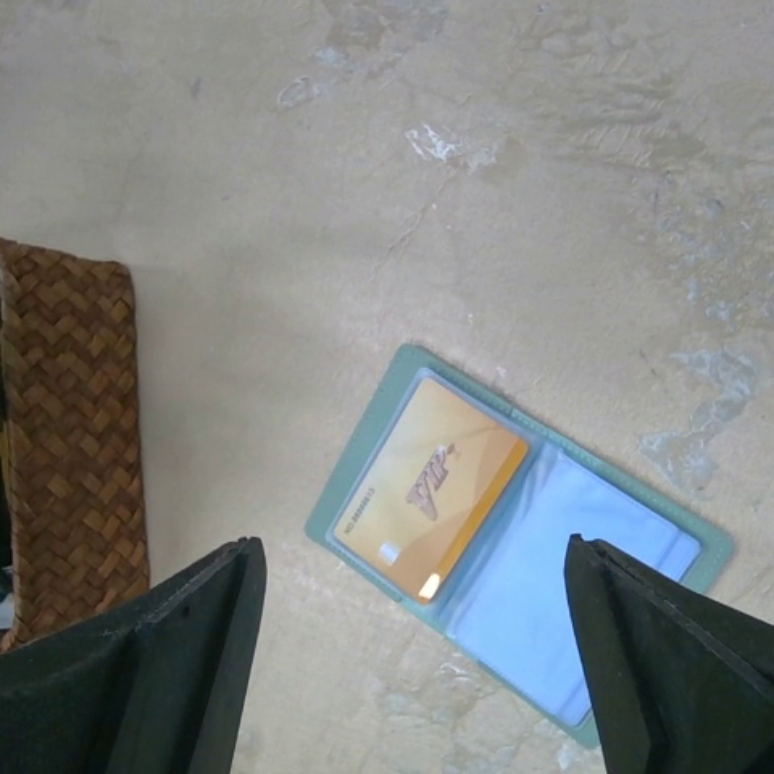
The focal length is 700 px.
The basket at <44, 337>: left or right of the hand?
The answer is left.
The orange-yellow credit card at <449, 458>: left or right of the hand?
The answer is right.
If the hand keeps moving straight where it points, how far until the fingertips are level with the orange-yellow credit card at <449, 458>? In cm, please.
Roughly 12.2 centimeters ahead of the tips.
